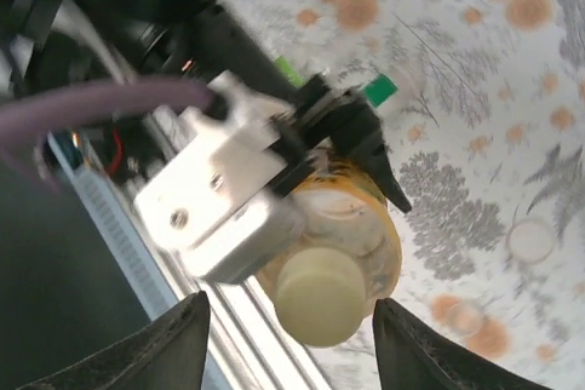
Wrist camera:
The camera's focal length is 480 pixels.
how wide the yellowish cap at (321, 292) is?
3.0 centimeters
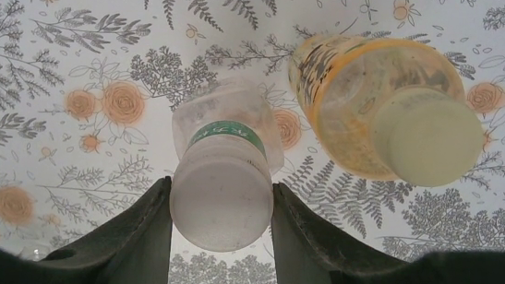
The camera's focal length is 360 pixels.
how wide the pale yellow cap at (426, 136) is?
3.2 centimeters
